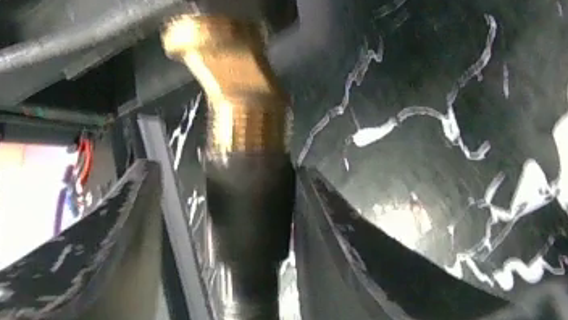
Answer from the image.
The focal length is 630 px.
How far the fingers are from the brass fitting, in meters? 0.028 m
